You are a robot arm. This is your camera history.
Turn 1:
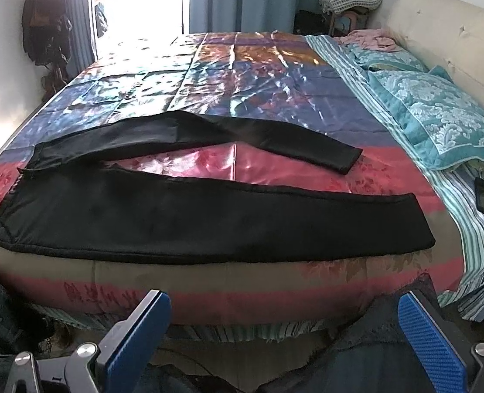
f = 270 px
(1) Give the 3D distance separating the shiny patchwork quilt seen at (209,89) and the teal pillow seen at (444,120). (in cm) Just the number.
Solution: 74
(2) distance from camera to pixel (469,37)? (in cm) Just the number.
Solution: 68
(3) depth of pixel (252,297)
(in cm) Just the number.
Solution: 36
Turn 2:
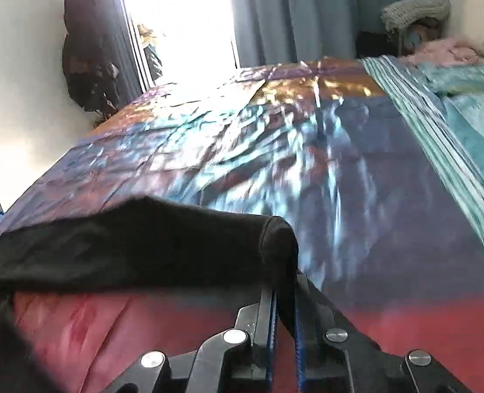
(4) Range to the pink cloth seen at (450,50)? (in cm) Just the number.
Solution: 69
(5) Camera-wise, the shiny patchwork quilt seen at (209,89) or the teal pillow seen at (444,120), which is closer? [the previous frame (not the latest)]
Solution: teal pillow
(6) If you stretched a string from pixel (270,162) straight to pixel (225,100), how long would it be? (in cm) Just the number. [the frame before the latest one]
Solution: 34
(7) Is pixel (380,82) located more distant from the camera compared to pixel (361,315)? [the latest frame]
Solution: Yep.
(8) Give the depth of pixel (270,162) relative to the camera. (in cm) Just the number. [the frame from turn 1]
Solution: 55
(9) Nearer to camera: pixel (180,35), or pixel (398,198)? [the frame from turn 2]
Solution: pixel (398,198)
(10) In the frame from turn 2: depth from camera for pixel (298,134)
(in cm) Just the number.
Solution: 53
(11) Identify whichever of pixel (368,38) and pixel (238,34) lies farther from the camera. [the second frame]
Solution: pixel (238,34)
